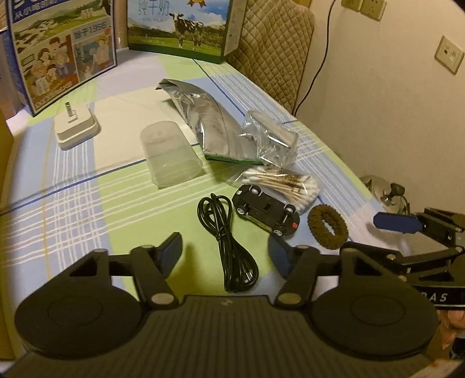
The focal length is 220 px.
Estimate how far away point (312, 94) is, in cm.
80.6
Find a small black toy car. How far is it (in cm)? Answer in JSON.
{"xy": [268, 213], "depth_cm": 19.7}
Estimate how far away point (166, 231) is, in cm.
19.4
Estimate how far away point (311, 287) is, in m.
0.065
